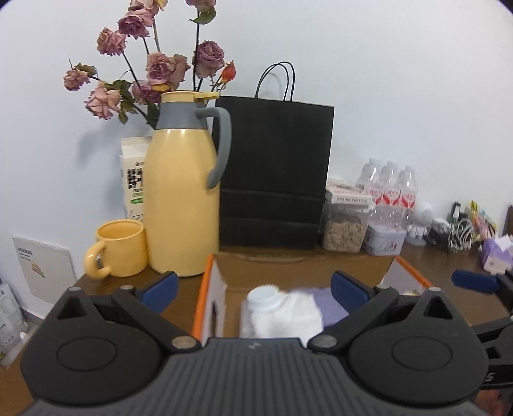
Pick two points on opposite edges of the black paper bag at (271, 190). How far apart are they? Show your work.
Actual size ≈ 32.7 cm
Edges: (270, 247), (275, 100)
Apparent size = sqrt((275 - 270)^2 + (247 - 100)^2) = 147 px
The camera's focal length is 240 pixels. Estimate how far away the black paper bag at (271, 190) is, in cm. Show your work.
Distance = focal length * actual size / apparent size = 240 * 32.7 / 147 = 53.4 cm
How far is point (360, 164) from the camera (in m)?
0.608
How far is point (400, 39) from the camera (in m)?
0.473
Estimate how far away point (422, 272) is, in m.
0.456
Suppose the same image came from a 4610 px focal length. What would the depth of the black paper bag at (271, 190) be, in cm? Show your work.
Distance = focal length * actual size / apparent size = 4610 * 32.7 / 147 = 1025.5 cm
